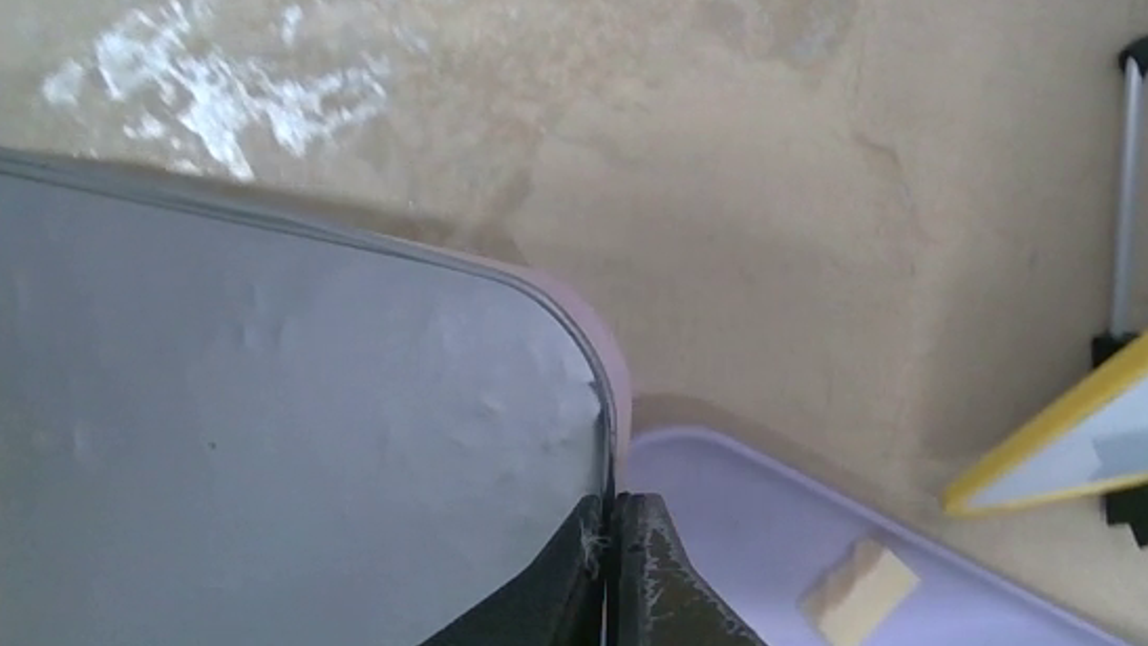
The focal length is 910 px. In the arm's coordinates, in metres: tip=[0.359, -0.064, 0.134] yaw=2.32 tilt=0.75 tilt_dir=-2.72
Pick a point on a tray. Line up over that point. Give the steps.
Tray: at (985, 644)
Where the gripper would land: (527, 394)
Gap right in the image ≈ 0.161 m
Gap up in the image ≈ -0.097 m
Image right, in the arm's axes = (cos(yaw), sin(yaw)) = (cos(2.32), sin(2.32)) = (-0.681, 0.732)
Image up, in the arm's axes = (-sin(yaw), cos(yaw)) = (-0.732, -0.681)
Move = gap right × image right + gap up × image up = 0.161 × (-0.681, 0.732) + (-0.097) × (-0.732, -0.681) = (-0.039, 0.184) m
Target = tip + move = (0.359, -0.064) + (-0.039, 0.184) = (0.320, 0.120) m
Distance to move = √((-0.039)² + 0.184²) = 0.188 m
Lined up to begin with (within 0.02 m)? 0.188 ≥ 0.02, so no
